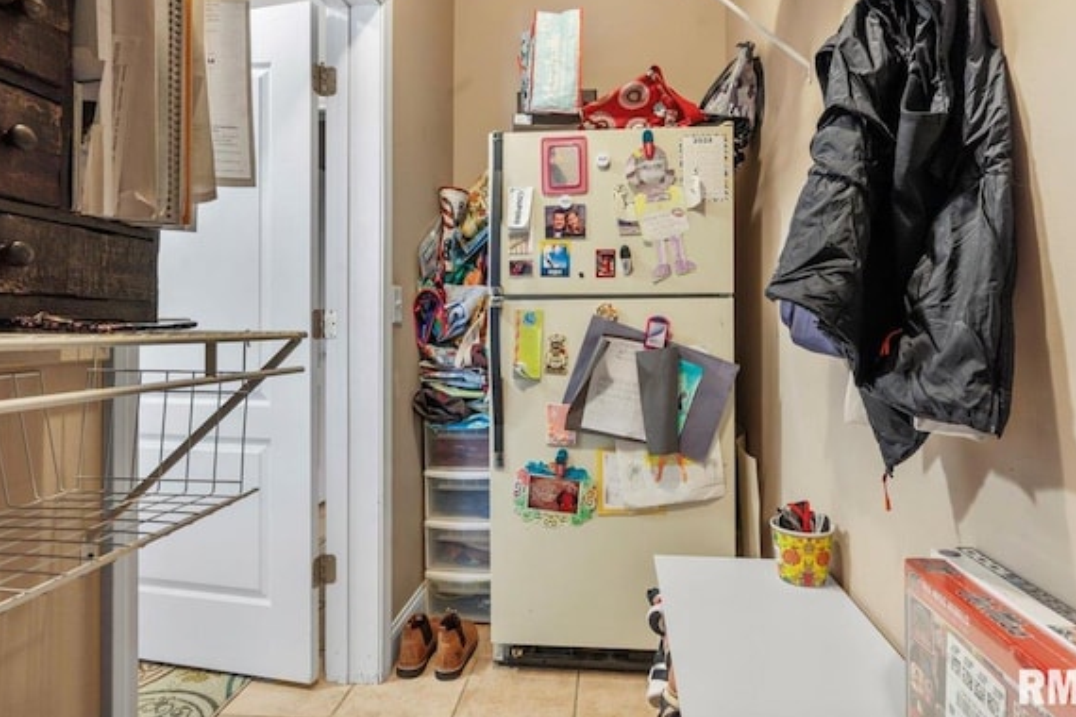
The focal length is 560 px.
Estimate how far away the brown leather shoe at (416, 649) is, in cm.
180.4
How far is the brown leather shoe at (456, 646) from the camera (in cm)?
182.3
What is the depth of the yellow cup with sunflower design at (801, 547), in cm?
124.8
